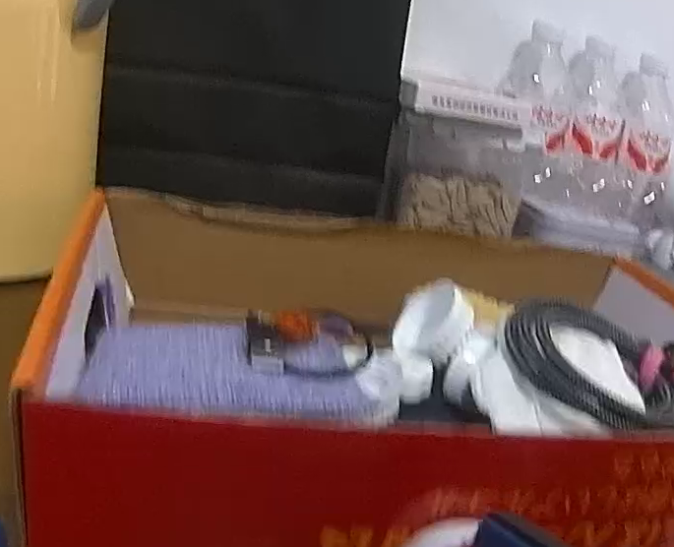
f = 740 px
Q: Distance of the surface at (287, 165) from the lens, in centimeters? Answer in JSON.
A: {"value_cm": 58.3}
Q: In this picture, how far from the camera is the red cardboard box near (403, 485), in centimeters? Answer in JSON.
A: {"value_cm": 20.8}
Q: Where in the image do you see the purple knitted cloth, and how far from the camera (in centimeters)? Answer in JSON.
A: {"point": [207, 362], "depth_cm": 26.3}
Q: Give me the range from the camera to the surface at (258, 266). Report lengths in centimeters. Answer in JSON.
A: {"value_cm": 42.0}
